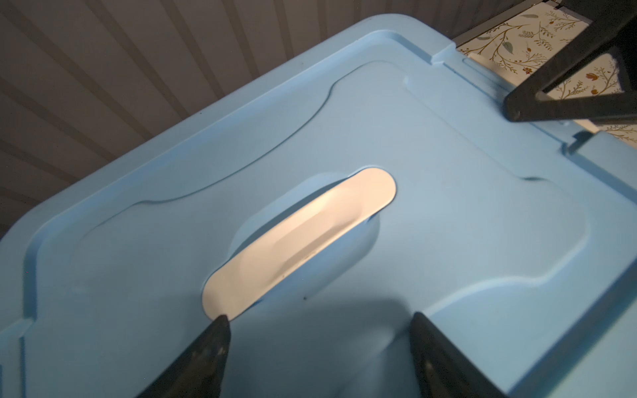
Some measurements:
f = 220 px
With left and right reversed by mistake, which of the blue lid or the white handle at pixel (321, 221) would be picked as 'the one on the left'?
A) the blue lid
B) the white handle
A)
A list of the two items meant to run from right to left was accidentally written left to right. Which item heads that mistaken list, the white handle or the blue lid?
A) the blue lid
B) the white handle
B)
